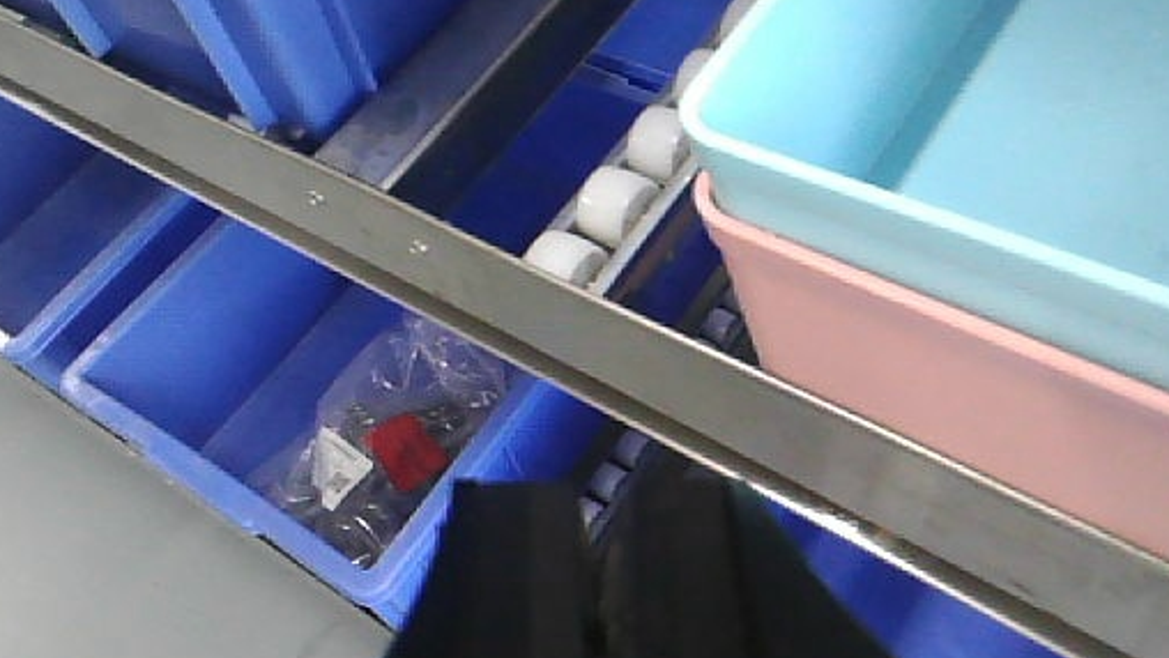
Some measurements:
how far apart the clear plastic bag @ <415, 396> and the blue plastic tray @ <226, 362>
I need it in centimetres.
17.5
